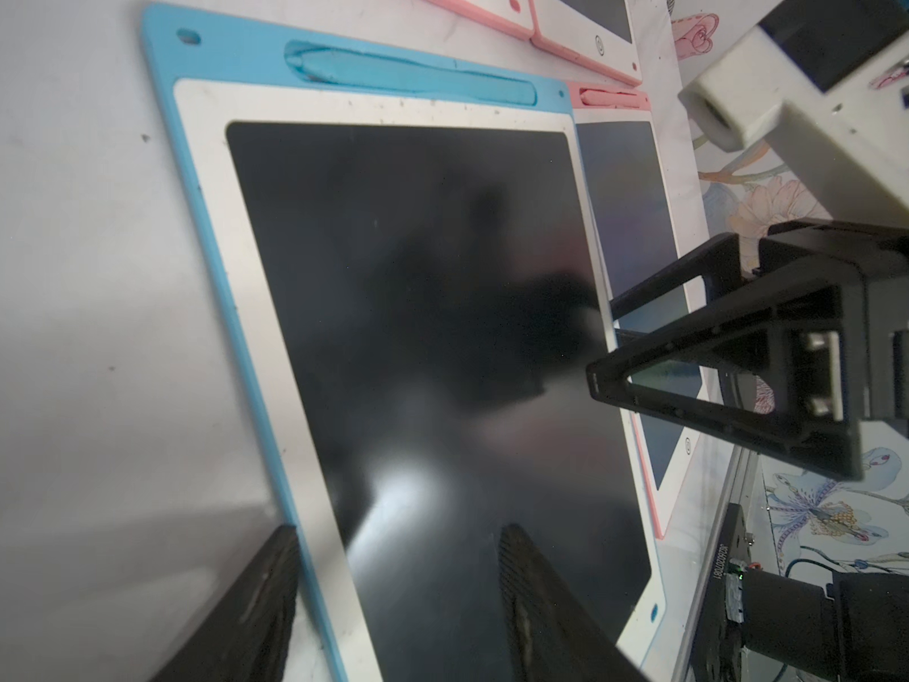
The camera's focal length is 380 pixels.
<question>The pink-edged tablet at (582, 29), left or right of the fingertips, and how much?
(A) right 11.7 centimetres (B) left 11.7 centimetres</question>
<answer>(A)</answer>
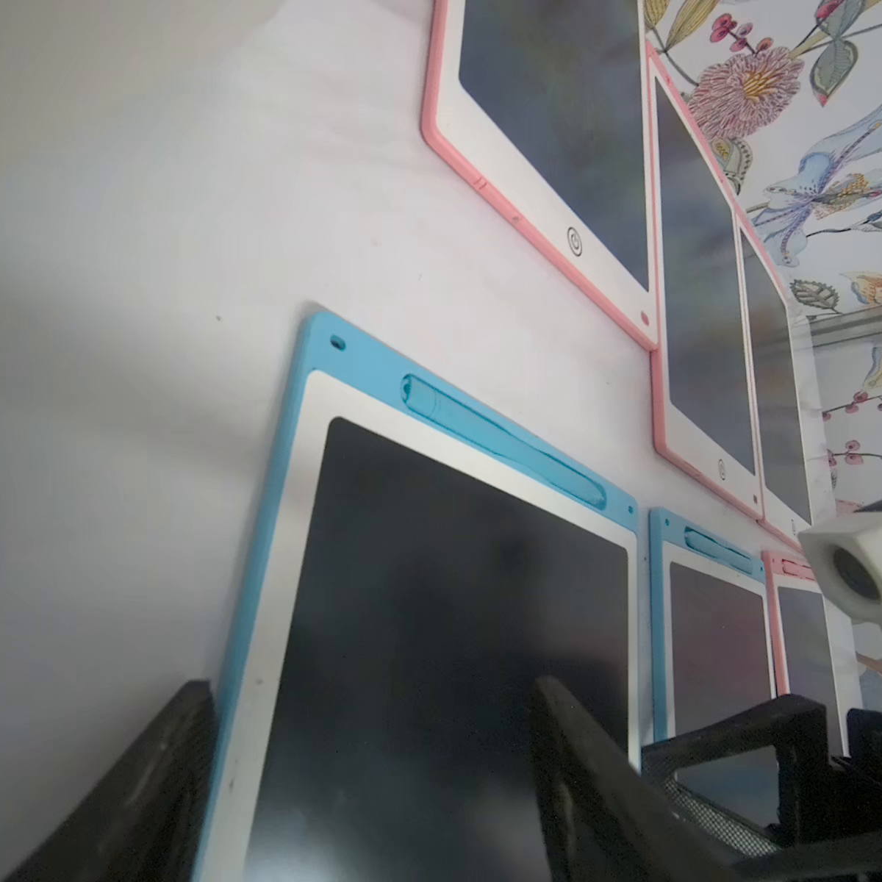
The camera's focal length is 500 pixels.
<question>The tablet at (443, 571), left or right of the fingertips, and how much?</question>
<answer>Right 1.9 centimetres.</answer>
